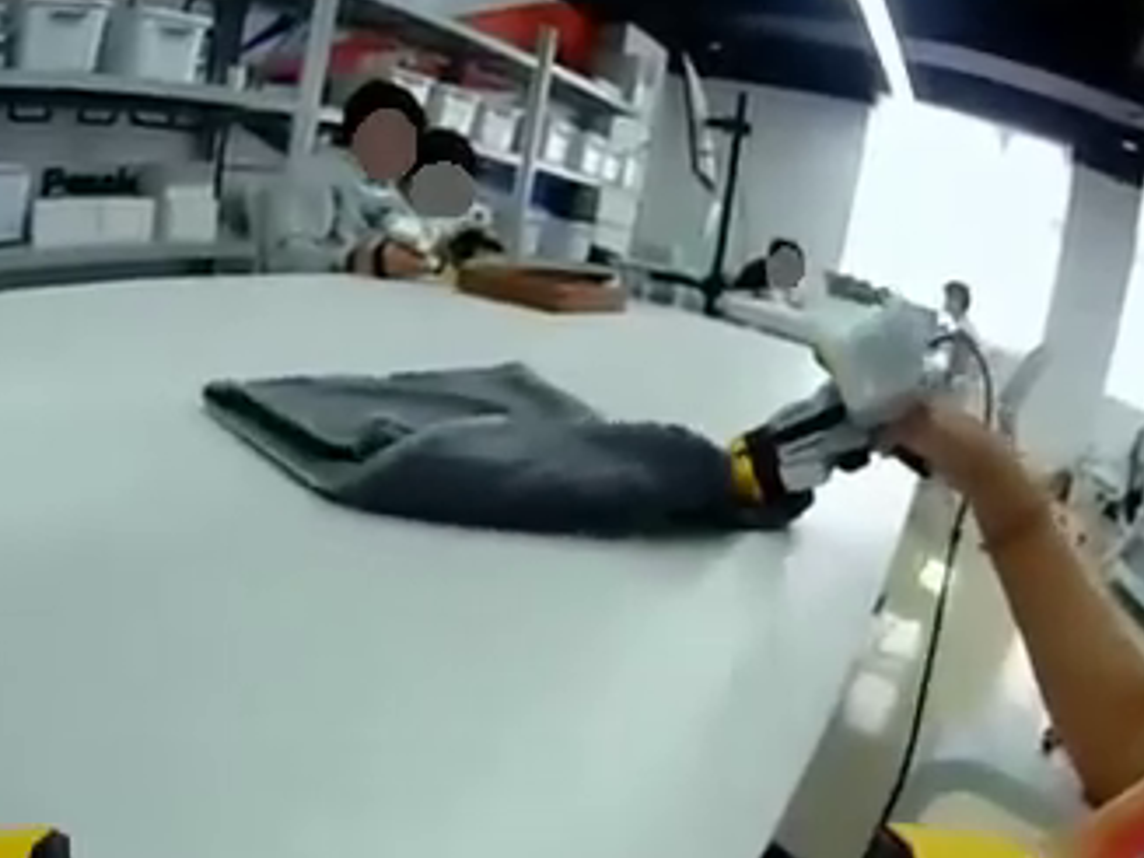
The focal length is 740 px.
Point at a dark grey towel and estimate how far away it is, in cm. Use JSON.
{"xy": [456, 446], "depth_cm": 44.3}
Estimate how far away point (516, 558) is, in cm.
40.1
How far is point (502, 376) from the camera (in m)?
0.714
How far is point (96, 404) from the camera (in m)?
0.534
